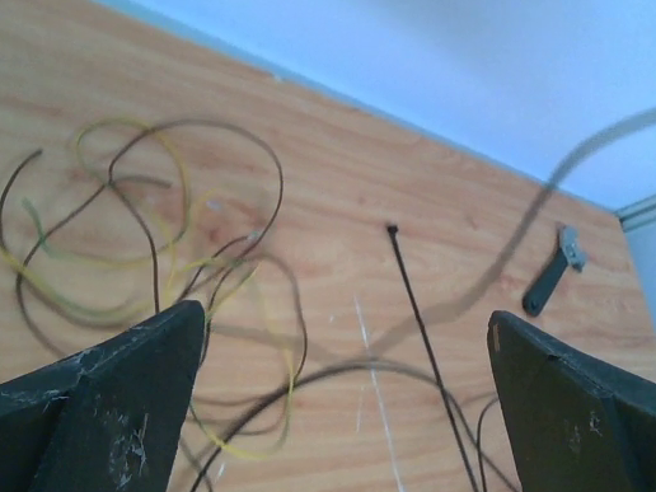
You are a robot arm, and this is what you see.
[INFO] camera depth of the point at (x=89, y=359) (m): 0.099
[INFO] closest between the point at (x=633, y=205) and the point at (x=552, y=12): point at (x=552, y=12)
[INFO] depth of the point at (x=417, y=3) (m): 0.385
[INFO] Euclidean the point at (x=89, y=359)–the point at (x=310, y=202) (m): 0.292
